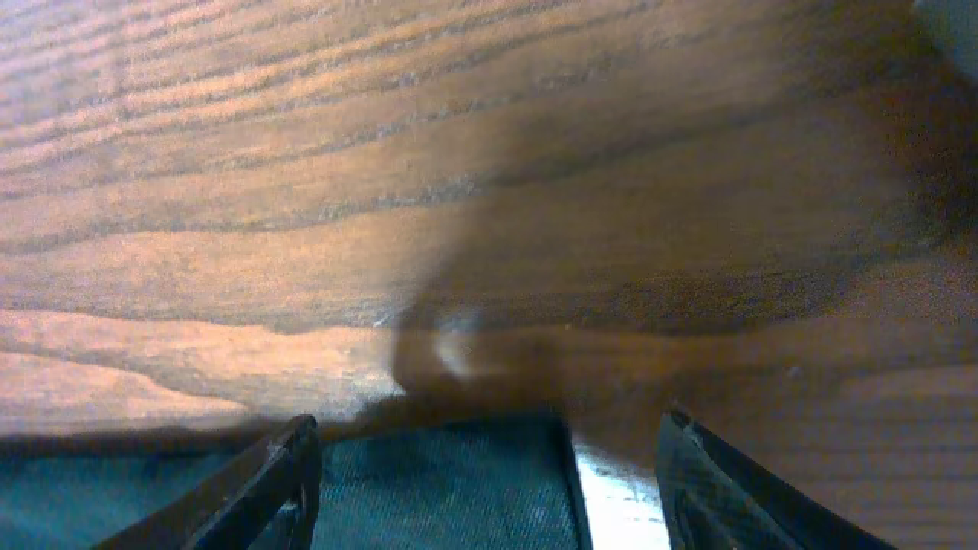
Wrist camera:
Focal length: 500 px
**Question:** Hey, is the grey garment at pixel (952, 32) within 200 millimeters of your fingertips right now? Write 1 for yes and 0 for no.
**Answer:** 1

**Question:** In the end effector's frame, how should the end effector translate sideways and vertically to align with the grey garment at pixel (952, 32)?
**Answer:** 78 millimeters right; 73 millimeters up

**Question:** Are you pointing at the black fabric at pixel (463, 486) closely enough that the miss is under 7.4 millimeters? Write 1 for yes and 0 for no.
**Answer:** 0

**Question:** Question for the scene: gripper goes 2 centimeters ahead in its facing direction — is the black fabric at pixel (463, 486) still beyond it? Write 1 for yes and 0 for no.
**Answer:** 0

